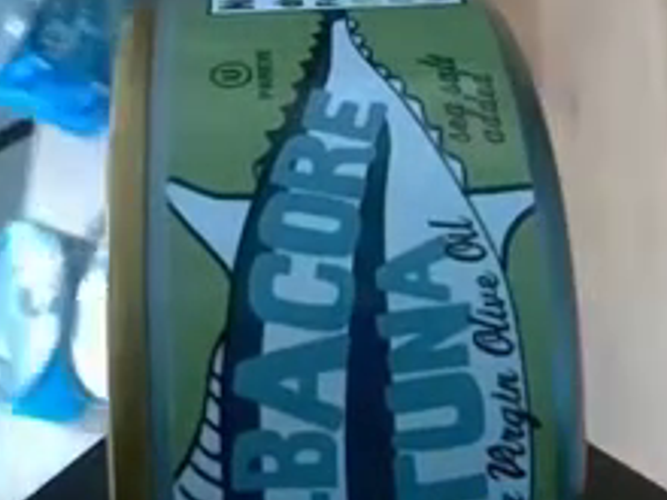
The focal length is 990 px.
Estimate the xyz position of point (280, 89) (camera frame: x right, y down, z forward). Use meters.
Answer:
(-0.005, -0.013, 0.083)

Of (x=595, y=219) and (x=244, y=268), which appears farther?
(x=595, y=219)

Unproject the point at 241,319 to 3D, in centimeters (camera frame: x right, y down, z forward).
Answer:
(-0.7, 0.5, 7.5)

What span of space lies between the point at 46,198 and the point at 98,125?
5.9 cm

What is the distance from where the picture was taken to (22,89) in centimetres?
43.9

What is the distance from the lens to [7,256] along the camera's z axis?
1.434ft

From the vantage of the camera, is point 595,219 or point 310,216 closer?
point 310,216

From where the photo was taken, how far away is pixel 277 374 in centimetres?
7.4

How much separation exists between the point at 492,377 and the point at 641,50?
290 mm

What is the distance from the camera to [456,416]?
0.247ft

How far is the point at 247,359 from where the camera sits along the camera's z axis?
7.4 cm

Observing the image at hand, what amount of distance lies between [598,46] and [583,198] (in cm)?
5.6

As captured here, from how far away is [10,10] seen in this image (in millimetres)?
445

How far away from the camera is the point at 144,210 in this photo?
7.7 centimetres

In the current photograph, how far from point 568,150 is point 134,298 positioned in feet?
0.96

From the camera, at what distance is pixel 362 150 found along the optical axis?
3.15 inches

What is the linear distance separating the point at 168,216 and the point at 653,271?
262 mm

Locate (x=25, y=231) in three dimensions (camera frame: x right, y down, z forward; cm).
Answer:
(-13.9, -0.8, 43.1)

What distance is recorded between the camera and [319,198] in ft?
0.26

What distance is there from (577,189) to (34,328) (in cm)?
22.5
